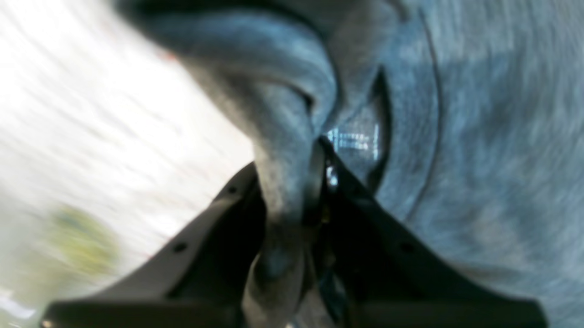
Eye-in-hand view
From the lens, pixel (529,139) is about 10.6 cm away.
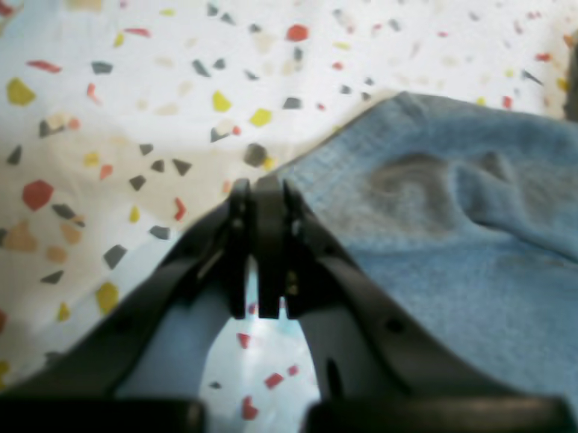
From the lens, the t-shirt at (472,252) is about 20.5 cm away.
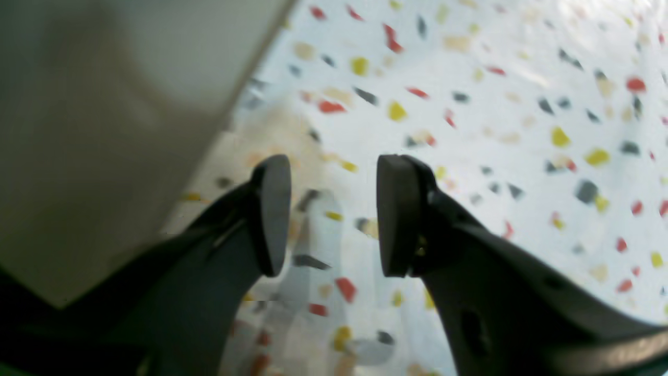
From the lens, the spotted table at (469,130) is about 17.0 cm away.
